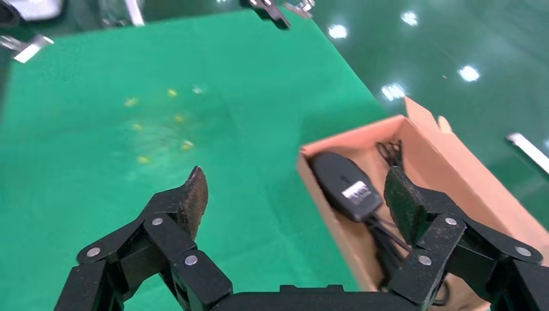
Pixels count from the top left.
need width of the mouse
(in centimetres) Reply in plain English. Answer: Close to 5.7 cm.
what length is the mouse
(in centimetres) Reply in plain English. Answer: Probably 10.0 cm.
